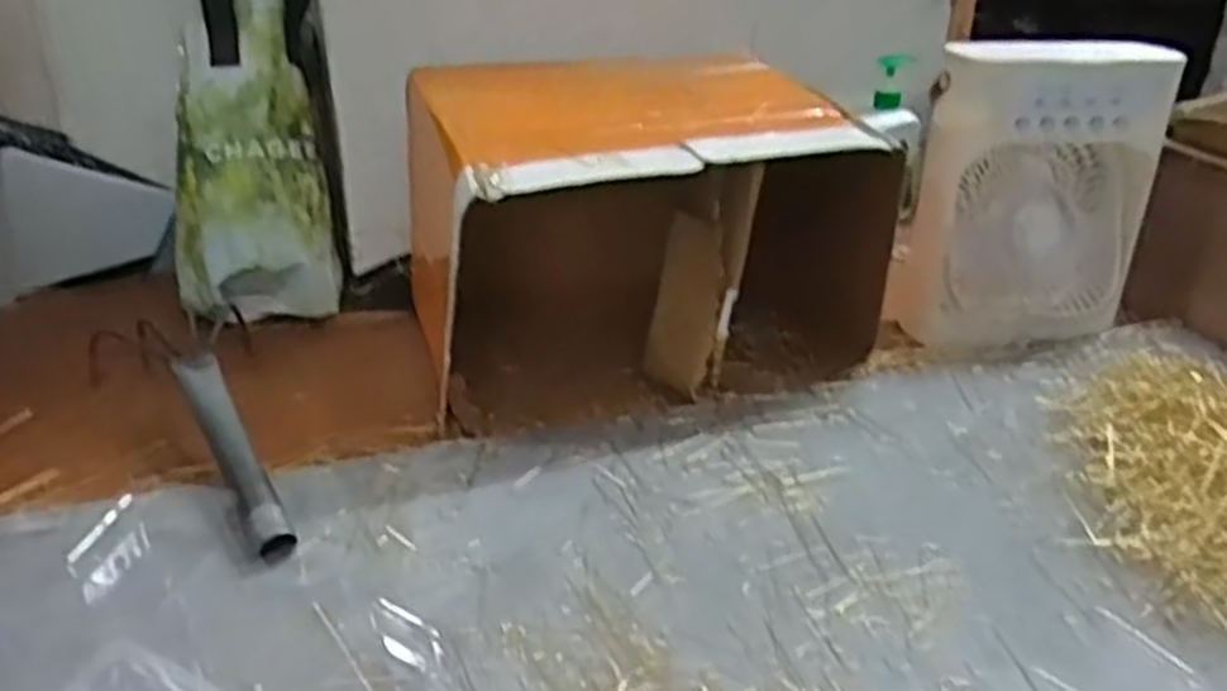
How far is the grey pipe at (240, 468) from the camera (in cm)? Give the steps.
Edge pixels: (188, 353), (280, 557)
Actual span ≈ 14.5 cm
Apparent span = √((280 - 188)² + (557 - 353)²) = 224 px
Focal length ≈ 990 px
Distance from the camera = focal length × actual span / apparent span = 990 × 14.5 / 224 = 64.1 cm
